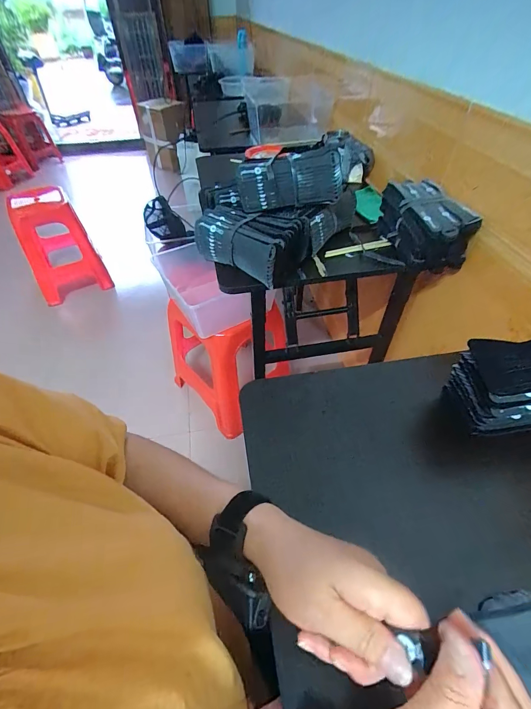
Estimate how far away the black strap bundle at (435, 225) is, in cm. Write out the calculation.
Edge pixels: (377, 224), (482, 224)
Real span: about 22.1 cm
Span in the image = 482 - 377 = 105 px
Focal length: about 330 px
Depth = focal length * real span / span in the image = 330 * 22.1 / 105 = 69.5 cm
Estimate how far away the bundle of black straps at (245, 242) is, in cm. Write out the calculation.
Edge pixels: (196, 245), (309, 245)
Real span: about 23.6 cm
Span in the image = 309 - 196 = 113 px
Depth = focal length * real span / span in the image = 330 * 23.6 / 113 = 68.9 cm
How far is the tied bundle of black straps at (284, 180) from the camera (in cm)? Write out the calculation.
Edge pixels: (236, 189), (342, 171)
Real span: about 21.9 cm
Span in the image = sqrt((342 - 236)^2 + (189 - 171)^2) = 108 px
Depth = focal length * real span / span in the image = 330 * 21.9 / 108 = 66.9 cm
